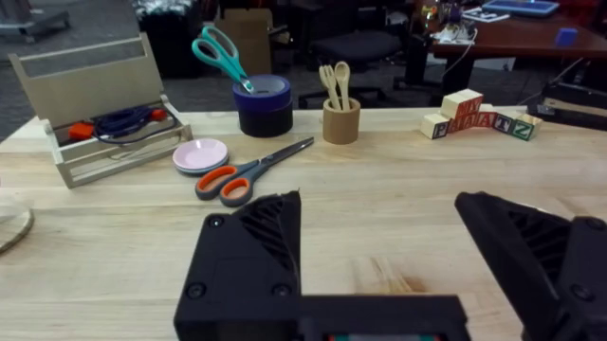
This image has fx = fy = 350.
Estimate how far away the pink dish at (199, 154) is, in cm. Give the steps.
Physical size ≈ 7.9 cm
Edges: (172, 158), (227, 150)
Apparent size = √((227 − 172)² + (158 − 150)²) = 56 px
Depth = focal length × physical size ÷ apparent size = 350 × 7.9 ÷ 56 = 49.4 cm
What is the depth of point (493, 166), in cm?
50.6
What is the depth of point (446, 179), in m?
0.482
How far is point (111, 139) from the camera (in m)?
0.508
